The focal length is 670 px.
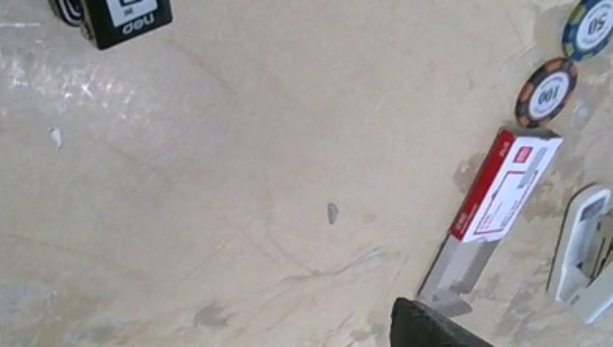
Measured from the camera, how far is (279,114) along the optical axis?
277mm

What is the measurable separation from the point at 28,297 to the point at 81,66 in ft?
0.333

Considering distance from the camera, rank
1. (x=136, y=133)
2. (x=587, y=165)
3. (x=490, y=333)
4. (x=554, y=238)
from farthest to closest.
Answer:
(x=490, y=333), (x=554, y=238), (x=587, y=165), (x=136, y=133)

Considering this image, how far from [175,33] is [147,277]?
0.112m

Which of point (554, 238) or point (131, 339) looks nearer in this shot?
point (131, 339)

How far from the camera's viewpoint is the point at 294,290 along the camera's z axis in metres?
0.349

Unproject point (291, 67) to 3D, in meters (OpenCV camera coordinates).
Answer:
(-0.007, -0.042, 0.267)

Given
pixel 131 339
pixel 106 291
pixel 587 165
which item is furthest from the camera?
pixel 587 165

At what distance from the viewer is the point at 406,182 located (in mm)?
350

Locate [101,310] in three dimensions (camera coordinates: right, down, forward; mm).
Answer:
(-90, 60, 283)

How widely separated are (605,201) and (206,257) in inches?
11.53

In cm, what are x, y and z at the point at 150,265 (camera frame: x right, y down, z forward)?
(-6.8, 4.0, 28.4)

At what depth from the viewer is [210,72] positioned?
247mm

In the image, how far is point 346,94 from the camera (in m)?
0.291

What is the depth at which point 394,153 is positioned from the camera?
33.1 cm

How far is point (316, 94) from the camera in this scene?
282mm

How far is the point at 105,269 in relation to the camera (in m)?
0.271

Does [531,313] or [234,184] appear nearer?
[234,184]

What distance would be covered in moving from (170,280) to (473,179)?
0.181 metres

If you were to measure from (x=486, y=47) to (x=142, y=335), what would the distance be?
0.210 m

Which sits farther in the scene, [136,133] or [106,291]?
[106,291]

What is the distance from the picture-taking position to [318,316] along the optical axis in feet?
1.228

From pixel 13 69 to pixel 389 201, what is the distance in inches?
8.08
